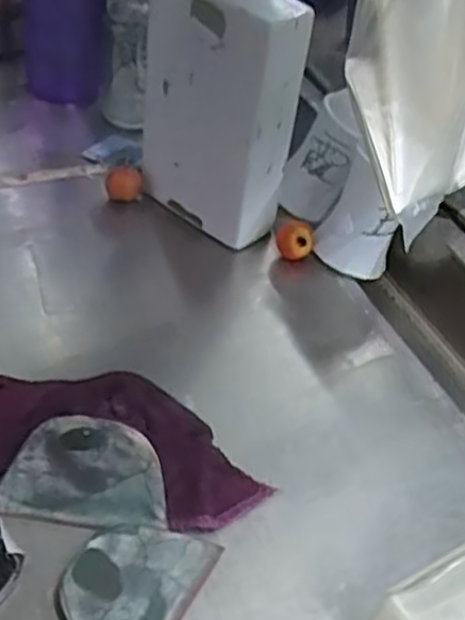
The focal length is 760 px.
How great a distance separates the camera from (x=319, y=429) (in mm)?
454

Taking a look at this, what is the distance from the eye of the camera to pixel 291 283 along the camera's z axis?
0.552 metres

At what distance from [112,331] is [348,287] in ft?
0.569

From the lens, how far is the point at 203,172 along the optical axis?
55.4 cm

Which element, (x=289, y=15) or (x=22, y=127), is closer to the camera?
(x=289, y=15)

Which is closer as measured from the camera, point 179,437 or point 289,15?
point 179,437

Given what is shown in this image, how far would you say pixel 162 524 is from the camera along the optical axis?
15.06 inches

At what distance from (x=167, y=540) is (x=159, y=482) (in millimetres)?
30

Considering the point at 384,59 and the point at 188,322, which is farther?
the point at 188,322

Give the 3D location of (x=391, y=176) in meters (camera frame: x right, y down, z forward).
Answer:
(0.073, -0.062, 0.356)

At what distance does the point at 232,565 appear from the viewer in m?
0.379

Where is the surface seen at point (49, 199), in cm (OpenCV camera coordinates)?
(-14.3, -8.6, 59.2)

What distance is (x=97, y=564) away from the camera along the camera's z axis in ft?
1.180

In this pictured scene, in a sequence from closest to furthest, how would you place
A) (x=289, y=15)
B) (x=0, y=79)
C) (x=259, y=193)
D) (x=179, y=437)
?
(x=179, y=437) < (x=289, y=15) < (x=259, y=193) < (x=0, y=79)

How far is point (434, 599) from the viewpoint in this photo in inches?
13.12

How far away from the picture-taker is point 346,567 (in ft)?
1.282

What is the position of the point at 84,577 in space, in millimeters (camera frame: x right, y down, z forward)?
(-70, 127, 353)

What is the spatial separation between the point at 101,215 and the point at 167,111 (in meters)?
0.098

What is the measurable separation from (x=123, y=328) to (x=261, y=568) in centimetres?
19.2

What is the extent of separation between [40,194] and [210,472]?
296mm

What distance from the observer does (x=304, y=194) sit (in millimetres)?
605

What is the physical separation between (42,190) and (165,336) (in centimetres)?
18.3

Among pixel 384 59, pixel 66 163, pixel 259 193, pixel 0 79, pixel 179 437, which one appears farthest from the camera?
pixel 0 79
